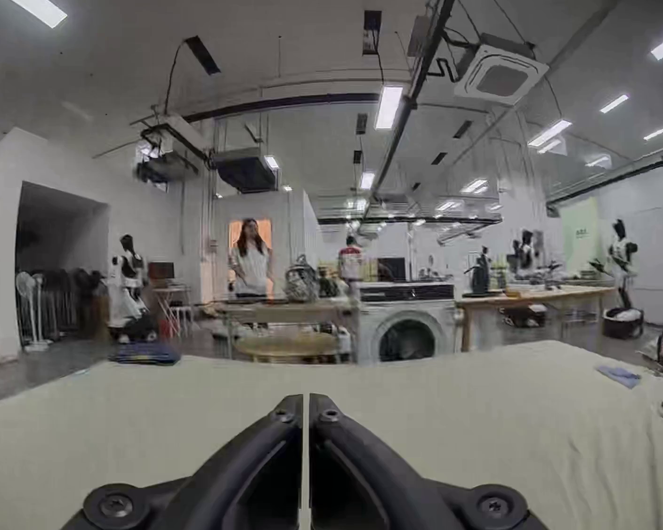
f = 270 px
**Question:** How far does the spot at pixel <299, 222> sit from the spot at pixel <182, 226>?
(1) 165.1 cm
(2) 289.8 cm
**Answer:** 2

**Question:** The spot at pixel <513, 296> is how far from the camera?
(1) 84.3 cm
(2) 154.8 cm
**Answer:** 2

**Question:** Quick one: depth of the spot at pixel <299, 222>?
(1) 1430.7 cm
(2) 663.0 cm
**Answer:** 2

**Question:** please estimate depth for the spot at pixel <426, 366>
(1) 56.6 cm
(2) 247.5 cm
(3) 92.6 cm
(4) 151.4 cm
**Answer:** 3

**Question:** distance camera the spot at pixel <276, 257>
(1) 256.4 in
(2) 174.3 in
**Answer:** 1

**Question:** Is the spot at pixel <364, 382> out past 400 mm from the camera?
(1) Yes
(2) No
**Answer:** 1

